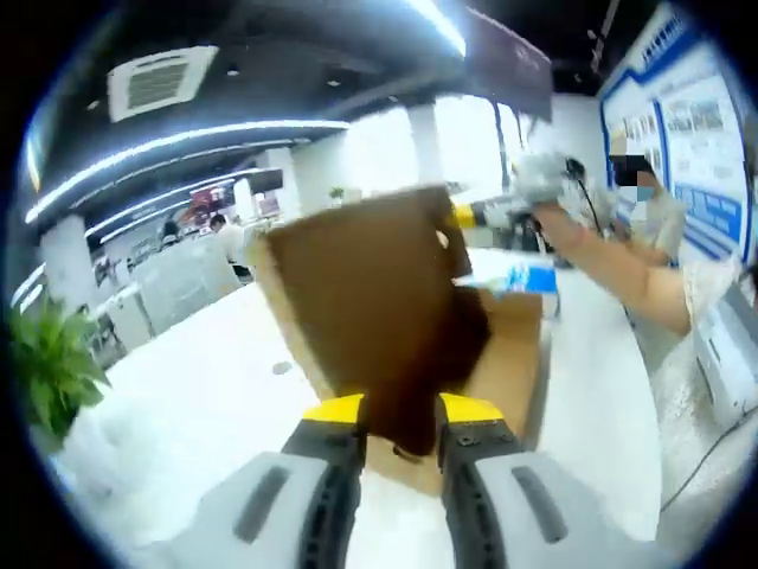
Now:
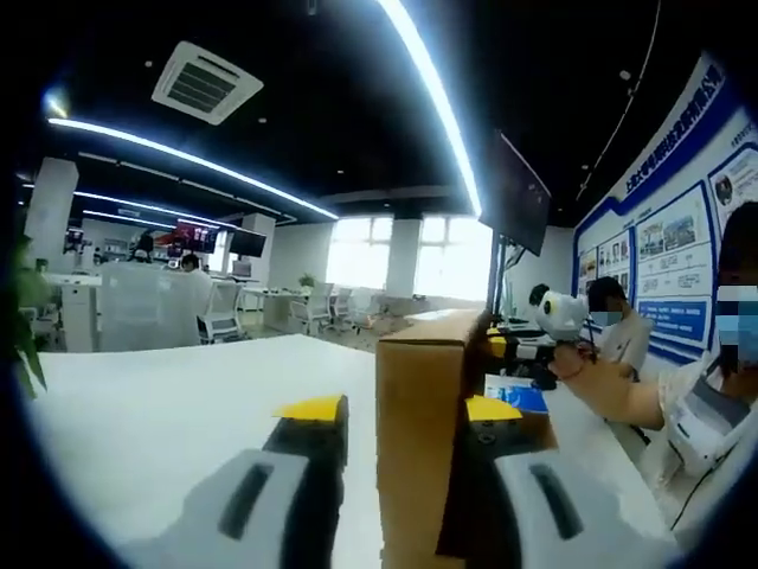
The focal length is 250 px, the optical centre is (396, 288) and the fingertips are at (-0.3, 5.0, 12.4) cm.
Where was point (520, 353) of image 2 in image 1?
[491, 221]
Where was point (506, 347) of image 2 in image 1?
[473, 216]
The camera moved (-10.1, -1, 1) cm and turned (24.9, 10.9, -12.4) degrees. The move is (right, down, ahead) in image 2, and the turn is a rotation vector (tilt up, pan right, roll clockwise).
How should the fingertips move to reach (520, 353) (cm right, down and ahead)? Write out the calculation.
Same point in image 1: (491, 221)
Lens distortion: too large to triangulate
Depth ≈ 31.6 cm
Right of the camera ≈ 17.7 cm
Down from the camera ≈ 9.4 cm
From the fingertips = (right, down, depth) - fingertips = (17.7, 9.4, 31.6) - (-0.3, 5.0, 12.4) = (18.0, 4.4, 19.2) cm
Is that point where the fingertips would close? no
